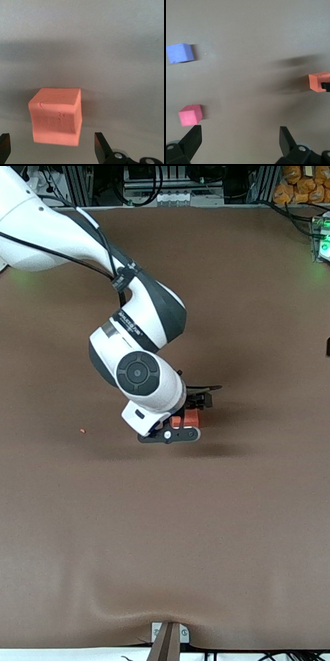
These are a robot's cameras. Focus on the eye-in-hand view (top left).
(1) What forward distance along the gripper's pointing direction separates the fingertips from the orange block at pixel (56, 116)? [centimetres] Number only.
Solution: 0.7
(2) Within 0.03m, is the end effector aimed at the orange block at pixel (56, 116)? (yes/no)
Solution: yes
